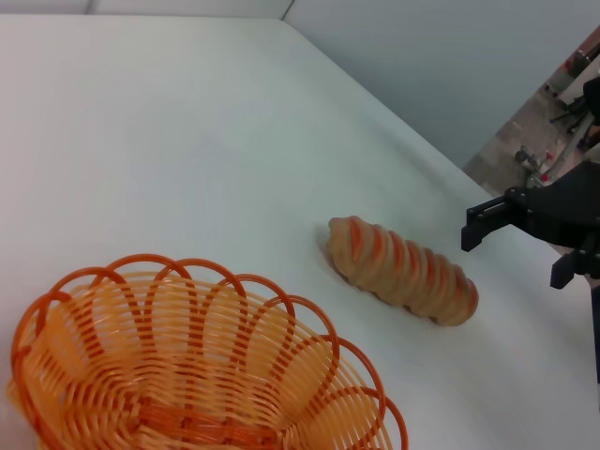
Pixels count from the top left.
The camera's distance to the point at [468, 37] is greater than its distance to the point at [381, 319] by 37 cm.
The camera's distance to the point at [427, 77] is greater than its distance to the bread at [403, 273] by 41 cm.
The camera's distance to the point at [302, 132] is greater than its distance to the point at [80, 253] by 28 cm.
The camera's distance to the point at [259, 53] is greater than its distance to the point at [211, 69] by 11 cm.
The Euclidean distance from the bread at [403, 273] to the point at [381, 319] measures 4 cm.
